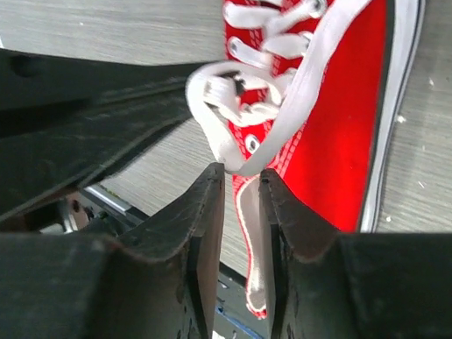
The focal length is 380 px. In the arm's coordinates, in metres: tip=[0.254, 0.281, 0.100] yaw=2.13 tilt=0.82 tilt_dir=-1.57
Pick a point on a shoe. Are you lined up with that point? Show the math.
Shoe: at (343, 119)
Where the gripper would land if it went straight down: (241, 172)
Error right in the picture ≈ 0.015 m
Error up in the picture ≈ 0.012 m
Picture right, in the arm's axes = (cos(yaw), sin(yaw)) = (cos(2.13), sin(2.13)) = (-0.531, 0.848)
Picture up, in the arm's axes = (-sin(yaw), cos(yaw)) = (-0.848, -0.531)
Move = error right × picture right + error up × picture up = 0.015 × (-0.531, 0.848) + 0.012 × (-0.848, -0.531) = (-0.018, 0.006) m
Target = tip + move = (0.254, 0.281) + (-0.018, 0.006) = (0.236, 0.287) m
Length of the move = √((-0.018)² + 0.006²) = 0.019 m
Lined up (within 0.02 m)? 0.019 < 0.02, so yes
